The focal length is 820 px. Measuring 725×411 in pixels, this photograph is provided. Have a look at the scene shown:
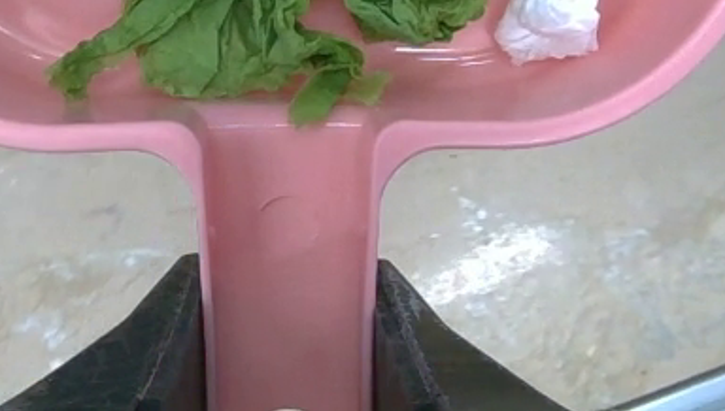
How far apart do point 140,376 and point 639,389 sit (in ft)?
1.302

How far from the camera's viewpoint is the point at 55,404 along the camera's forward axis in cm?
8.1

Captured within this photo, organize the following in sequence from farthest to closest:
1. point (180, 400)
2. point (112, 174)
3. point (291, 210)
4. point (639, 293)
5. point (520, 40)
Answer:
point (639, 293) → point (112, 174) → point (520, 40) → point (291, 210) → point (180, 400)

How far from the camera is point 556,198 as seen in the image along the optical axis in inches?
16.74

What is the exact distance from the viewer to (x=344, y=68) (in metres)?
0.130

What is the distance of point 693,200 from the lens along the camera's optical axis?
0.432 m

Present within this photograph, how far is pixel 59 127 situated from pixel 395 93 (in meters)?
0.054

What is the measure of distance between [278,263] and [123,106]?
36 mm

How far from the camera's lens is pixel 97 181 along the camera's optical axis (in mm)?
404

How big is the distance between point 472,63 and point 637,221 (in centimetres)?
30.3

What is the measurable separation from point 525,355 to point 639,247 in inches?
3.15

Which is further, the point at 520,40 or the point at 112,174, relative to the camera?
the point at 112,174

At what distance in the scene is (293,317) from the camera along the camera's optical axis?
0.398 ft

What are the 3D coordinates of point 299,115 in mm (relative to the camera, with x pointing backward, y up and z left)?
(-121, 13, 10)

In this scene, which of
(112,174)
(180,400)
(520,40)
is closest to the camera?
(180,400)

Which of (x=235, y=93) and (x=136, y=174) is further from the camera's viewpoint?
(x=136, y=174)

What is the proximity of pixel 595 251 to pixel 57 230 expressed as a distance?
274mm

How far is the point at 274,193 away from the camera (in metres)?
0.120

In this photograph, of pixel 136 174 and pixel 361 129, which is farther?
pixel 136 174

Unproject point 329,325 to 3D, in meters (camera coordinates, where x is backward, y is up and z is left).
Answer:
(-0.122, -0.018, 0.005)

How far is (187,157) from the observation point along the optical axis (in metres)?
0.114

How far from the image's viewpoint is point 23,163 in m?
0.400

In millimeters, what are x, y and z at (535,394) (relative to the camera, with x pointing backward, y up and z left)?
(-91, -20, -18)
